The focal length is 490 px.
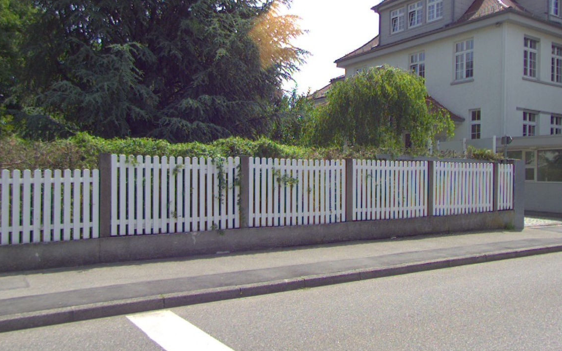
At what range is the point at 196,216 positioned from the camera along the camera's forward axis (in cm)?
819

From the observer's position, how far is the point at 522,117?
24.1 m

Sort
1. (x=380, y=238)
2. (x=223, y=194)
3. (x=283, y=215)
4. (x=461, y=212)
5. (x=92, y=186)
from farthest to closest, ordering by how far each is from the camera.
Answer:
(x=461, y=212), (x=380, y=238), (x=283, y=215), (x=223, y=194), (x=92, y=186)

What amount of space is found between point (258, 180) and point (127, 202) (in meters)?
2.43

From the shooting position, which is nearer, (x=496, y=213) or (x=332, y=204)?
(x=332, y=204)

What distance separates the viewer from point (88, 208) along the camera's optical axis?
7.14 m

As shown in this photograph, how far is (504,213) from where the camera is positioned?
1303cm

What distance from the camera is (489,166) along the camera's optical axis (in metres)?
12.7

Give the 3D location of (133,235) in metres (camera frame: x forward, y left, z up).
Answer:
(7.51, 2.33, -0.90)

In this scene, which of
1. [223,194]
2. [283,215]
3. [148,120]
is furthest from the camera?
[148,120]

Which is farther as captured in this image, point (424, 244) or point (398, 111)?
point (398, 111)

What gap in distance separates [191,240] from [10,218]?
274 cm

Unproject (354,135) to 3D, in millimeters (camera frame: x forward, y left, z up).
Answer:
(13007, -1936, 1028)

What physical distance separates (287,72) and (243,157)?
7134 millimetres

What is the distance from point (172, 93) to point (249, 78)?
3.25 m

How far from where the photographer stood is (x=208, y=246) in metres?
8.15

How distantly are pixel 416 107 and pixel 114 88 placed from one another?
767 cm

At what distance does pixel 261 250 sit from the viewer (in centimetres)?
824

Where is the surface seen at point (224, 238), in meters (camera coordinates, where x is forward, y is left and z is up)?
(8.39, 0.98, -1.05)

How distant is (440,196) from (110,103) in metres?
8.08

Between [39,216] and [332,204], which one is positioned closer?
[39,216]

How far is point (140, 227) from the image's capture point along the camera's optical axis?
7.84m

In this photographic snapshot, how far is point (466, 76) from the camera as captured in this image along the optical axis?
24.3 meters
